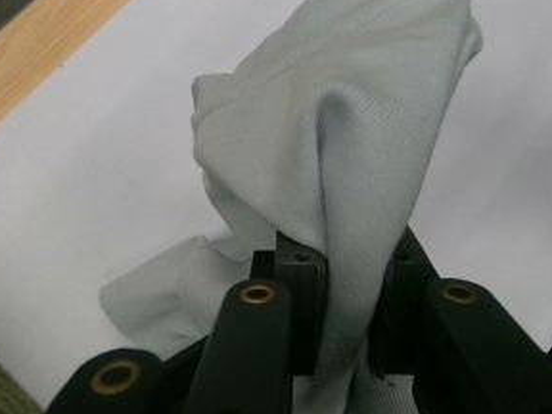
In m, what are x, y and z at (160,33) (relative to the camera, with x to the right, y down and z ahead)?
(-0.113, -0.170, 0.406)

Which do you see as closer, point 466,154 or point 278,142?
point 278,142

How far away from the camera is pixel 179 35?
0.40 m

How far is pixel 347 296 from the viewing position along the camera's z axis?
8.2 centimetres

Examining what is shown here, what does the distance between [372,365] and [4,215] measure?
38.8 cm

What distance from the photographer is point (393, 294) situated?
0.258 feet

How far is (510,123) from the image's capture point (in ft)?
1.22

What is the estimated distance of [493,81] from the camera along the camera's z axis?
38.0 centimetres

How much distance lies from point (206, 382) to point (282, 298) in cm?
2.3

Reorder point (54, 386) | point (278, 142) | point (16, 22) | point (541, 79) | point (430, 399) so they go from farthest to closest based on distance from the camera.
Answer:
1. point (16, 22)
2. point (541, 79)
3. point (54, 386)
4. point (278, 142)
5. point (430, 399)

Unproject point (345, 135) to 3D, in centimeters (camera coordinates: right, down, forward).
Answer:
(1.3, -1.4, 7.8)

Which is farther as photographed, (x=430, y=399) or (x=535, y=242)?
(x=535, y=242)

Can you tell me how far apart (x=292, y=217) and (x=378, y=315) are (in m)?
0.03

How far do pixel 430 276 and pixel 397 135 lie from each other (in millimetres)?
28

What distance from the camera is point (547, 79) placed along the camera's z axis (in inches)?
14.89

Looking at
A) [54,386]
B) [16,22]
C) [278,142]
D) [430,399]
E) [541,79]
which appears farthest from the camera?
[16,22]

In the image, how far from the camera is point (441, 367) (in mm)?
65

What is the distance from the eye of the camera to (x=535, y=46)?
1.266ft

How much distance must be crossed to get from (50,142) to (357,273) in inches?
15.14

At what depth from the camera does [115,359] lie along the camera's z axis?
0.201 feet

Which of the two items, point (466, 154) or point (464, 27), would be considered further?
point (466, 154)

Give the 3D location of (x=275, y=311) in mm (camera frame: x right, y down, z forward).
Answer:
(0, 17, 68)
